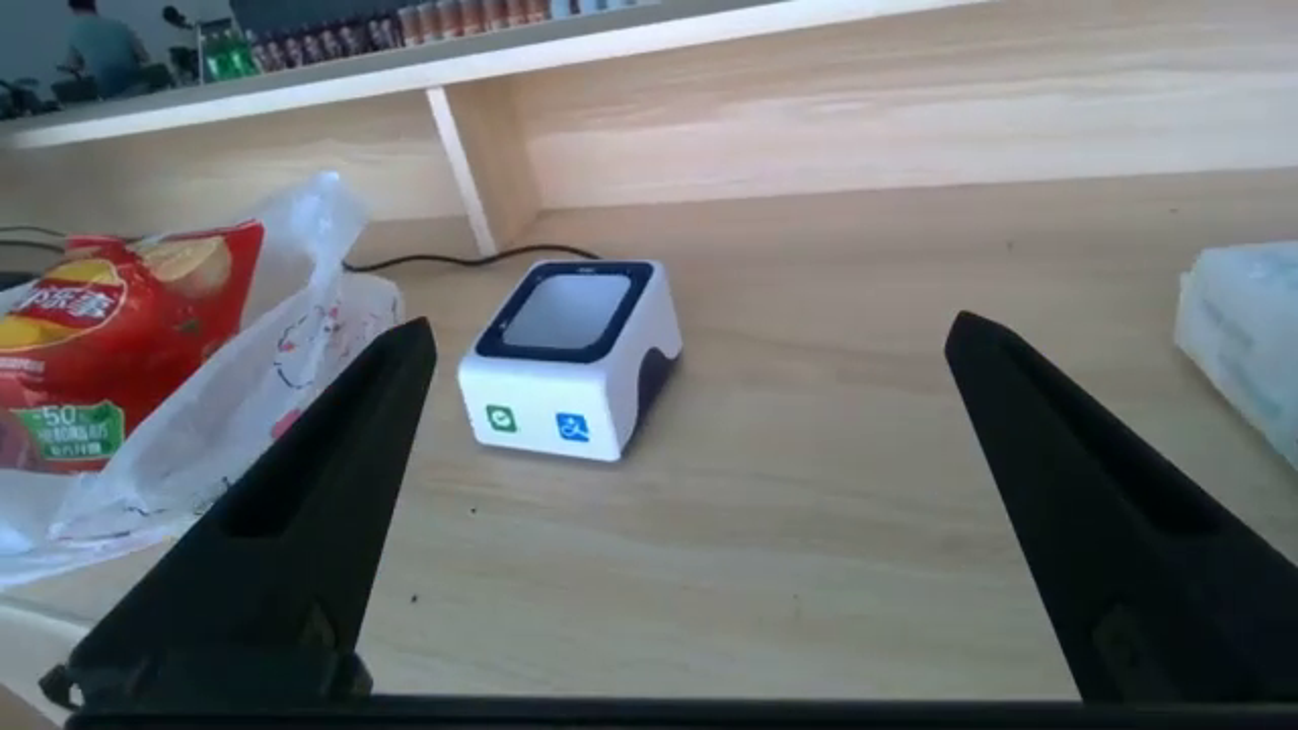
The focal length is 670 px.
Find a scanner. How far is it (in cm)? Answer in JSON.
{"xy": [568, 359], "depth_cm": 35.7}
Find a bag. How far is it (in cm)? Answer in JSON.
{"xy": [284, 386], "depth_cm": 40.6}
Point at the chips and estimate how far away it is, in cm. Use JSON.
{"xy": [112, 323], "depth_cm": 41.1}
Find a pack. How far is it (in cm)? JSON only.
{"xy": [1248, 333], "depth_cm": 29.8}
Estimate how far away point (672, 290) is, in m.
0.52
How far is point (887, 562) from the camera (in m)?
0.29
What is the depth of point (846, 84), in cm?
54.5
